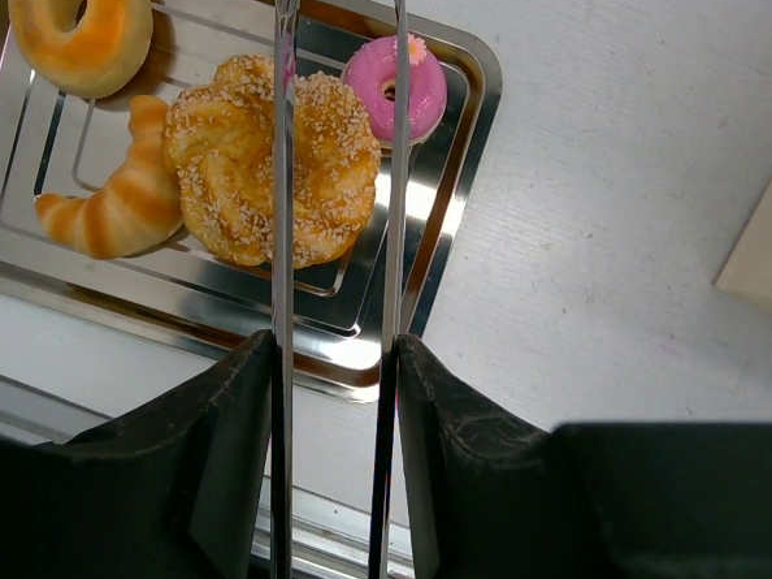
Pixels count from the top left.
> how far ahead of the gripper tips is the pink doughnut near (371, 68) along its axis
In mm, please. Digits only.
221
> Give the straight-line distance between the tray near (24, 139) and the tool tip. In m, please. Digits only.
0.321
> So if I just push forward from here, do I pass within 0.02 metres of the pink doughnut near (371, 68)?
No
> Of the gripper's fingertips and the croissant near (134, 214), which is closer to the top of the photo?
The croissant near (134, 214)
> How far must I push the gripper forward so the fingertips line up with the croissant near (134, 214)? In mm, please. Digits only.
151
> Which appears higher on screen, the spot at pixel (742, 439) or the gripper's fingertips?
The gripper's fingertips
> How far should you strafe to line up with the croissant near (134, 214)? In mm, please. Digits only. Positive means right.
-131
